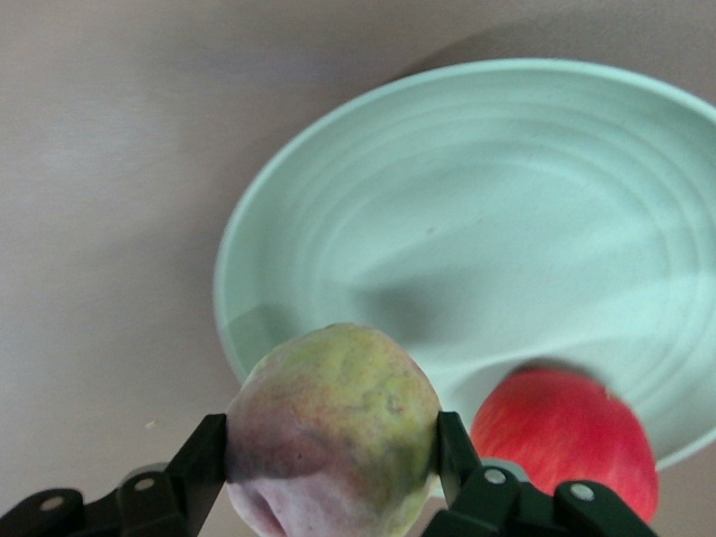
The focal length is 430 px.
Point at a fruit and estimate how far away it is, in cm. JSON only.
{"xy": [331, 418], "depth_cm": 12.0}
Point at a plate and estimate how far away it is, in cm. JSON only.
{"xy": [503, 213], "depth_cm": 17.4}
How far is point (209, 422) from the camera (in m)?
0.14
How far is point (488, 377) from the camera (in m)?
0.22
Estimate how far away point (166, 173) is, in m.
0.19
